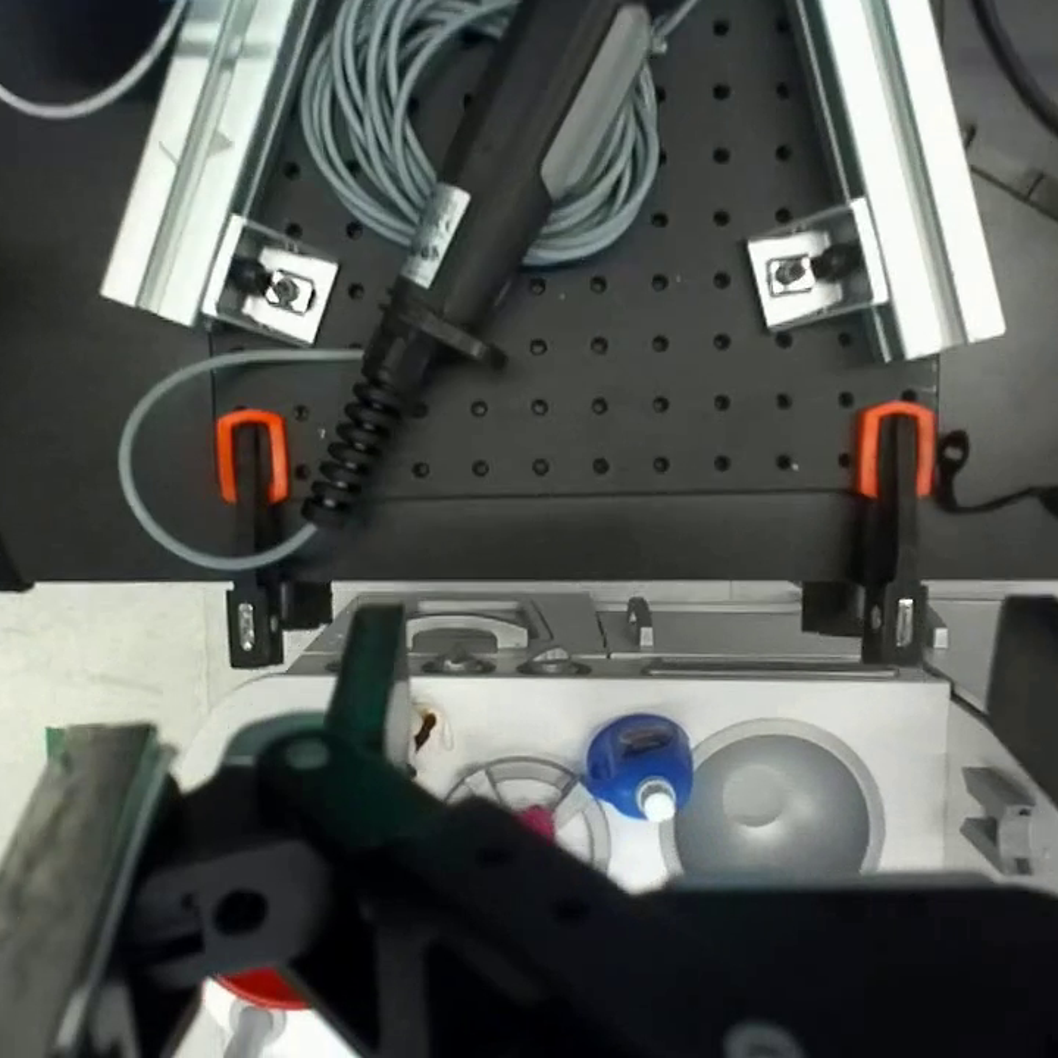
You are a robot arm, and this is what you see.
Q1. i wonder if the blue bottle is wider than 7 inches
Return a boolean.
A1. False

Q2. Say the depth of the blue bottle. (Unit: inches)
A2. 30.1

